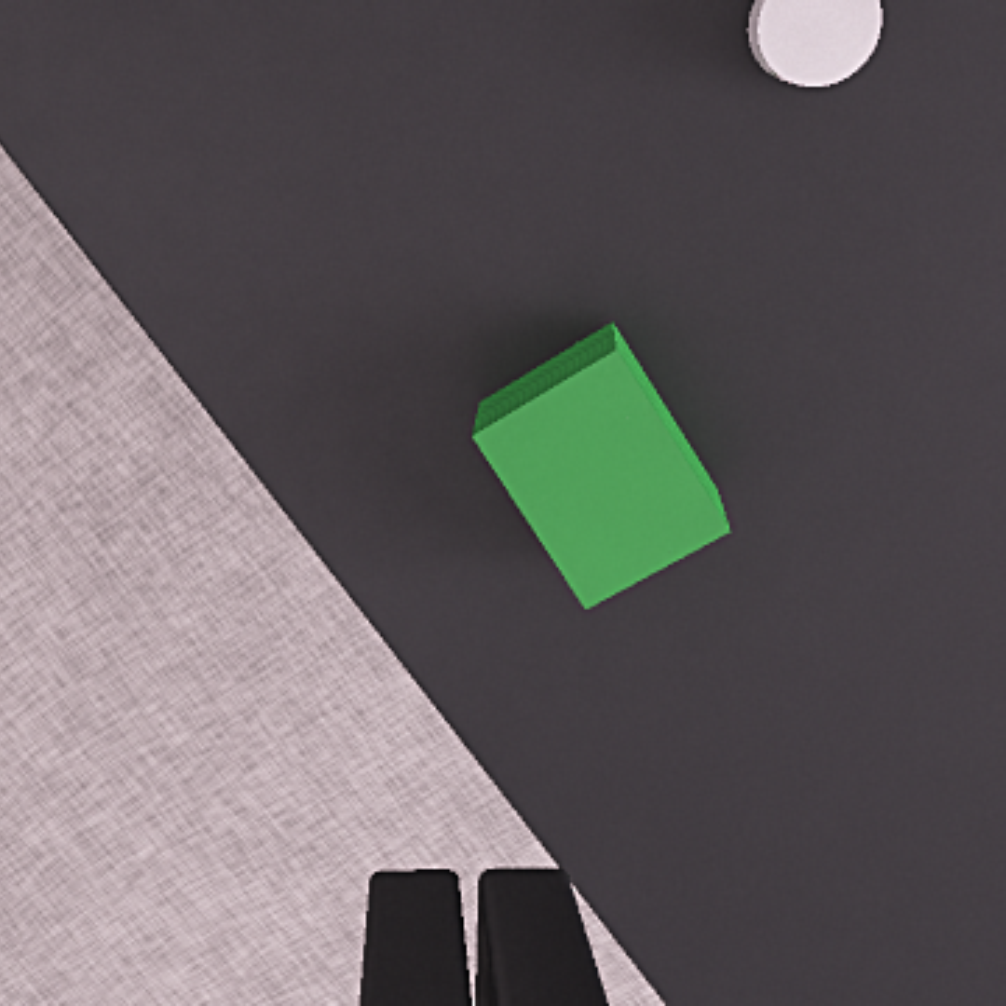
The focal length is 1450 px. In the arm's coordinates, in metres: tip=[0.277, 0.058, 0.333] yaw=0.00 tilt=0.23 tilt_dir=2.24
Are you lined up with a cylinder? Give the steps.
Cylinder: at (814, 37)
Going straight down, the gripper lands at: (534, 335)
Gap right in the image ≈ 0.069 m
Gap up in the image ≈ 0.080 m
Image right, in the arm's axes = (cos(yaw), sin(yaw)) = (cos(0.00), sin(0.00)) = (1.000, 0.000)
Image up, in the arm's axes = (-sin(yaw), cos(yaw)) = (0.000, 1.000)
Move = gap right × image right + gap up × image up = 0.069 × (1.000, 0.000) + 0.080 × (0.000, 1.000) = (0.069, 0.080) m
New position = tip + move = (0.277, 0.058) + (0.069, 0.080) = (0.346, 0.138) m
Distance to move = √(0.069² + 0.080²) = 0.106 m
Lined up (within 0.02 m)? 0.106 ≥ 0.02, so no
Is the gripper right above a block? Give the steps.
Block: at (599, 468)
Going straight down, the gripper lands at: (534, 335)
Gap right in the image ≈ 0.019 m
Gap up in the image ≈ -0.029 m
Image right, in the arm's axes = (cos(yaw), sin(yaw)) = (cos(0.00), sin(0.00)) = (1.000, 0.000)
Image up, in the arm's axes = (-sin(yaw), cos(yaw)) = (0.000, 1.000)
Move = gap right × image right + gap up × image up = 0.019 × (1.000, 0.000) + (-0.029) × (0.000, 1.000) = (0.019, -0.029) m
New position = tip + move = (0.277, 0.058) + (0.019, -0.029) = (0.296, 0.029) m
Distance to move = √(0.019² + (-0.029)²) = 0.035 m
Lined up (within 0.02 m)? 0.035 ≥ 0.02, so no
